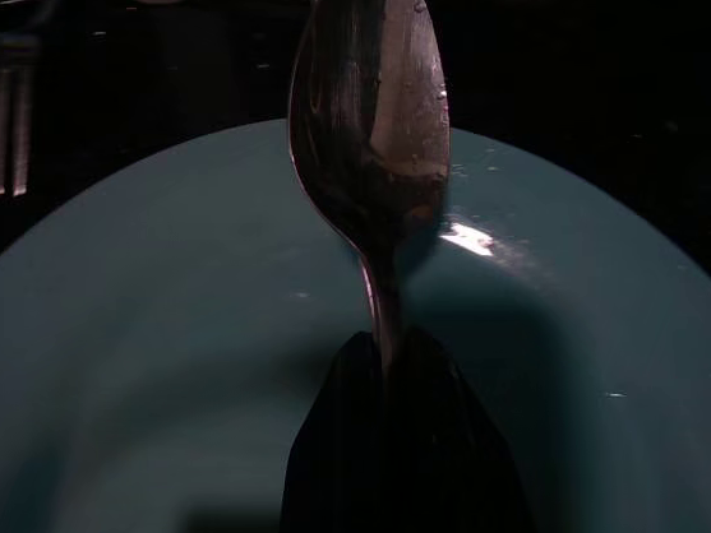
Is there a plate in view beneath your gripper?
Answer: Yes, there is a plate beneath your gripper.
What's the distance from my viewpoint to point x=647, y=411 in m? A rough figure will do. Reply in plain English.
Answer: Point x=647, y=411 has a depth from the camera of 0.12 m.
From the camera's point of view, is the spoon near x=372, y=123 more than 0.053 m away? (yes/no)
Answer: yes
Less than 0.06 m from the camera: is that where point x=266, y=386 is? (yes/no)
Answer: no
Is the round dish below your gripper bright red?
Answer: No, the round dish is a bluish-green colour, not bright red.
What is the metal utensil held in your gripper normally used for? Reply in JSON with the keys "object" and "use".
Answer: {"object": "spoon", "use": "scooping, stirring and eating food"}
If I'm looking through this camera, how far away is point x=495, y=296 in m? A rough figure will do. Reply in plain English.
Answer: The image puts point x=495, y=296 at a depth of 0.14 m.
